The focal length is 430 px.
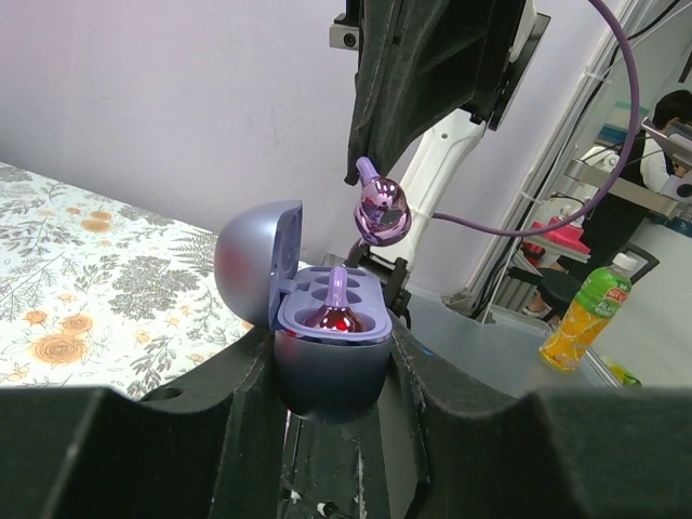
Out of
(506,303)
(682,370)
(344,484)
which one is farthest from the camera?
(682,370)

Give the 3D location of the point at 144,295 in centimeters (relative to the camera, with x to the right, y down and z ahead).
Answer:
(-24.1, 4.0, 52.6)

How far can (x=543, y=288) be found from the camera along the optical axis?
1.757 m

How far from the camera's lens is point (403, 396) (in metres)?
0.073

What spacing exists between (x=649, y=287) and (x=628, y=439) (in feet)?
9.816

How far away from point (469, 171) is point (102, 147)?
2.128ft

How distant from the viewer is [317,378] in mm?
92

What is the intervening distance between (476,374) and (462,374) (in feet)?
1.949

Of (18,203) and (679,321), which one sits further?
(679,321)

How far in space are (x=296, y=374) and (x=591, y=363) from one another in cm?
87.3

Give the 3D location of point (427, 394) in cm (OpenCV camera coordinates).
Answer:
(1.6, 2.3, 7.4)

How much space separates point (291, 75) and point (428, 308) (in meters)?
0.466

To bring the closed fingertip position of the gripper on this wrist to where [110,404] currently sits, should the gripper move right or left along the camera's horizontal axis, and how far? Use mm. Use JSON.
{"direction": "left", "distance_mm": 17}

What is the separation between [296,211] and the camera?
4.73 inches

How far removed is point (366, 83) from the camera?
0.427 ft

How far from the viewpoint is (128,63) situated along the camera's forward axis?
683mm

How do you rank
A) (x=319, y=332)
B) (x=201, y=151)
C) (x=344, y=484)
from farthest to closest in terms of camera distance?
(x=201, y=151) > (x=344, y=484) > (x=319, y=332)

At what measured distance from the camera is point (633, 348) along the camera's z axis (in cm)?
238.1

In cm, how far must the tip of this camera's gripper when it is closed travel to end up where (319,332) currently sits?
5.9

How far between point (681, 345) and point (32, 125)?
275.1 centimetres

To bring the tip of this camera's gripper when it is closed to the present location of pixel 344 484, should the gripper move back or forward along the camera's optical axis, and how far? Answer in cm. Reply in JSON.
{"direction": "forward", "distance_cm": 23.5}

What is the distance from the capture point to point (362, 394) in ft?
0.244

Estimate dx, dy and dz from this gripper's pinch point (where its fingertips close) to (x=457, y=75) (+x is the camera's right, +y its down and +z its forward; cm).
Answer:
(5.0, -9.4, 2.0)

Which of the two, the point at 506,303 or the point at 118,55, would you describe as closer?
the point at 118,55

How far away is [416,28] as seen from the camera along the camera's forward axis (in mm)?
127

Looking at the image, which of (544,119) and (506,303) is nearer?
(544,119)

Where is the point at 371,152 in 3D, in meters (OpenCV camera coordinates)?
(0.011, -0.034, 0.132)
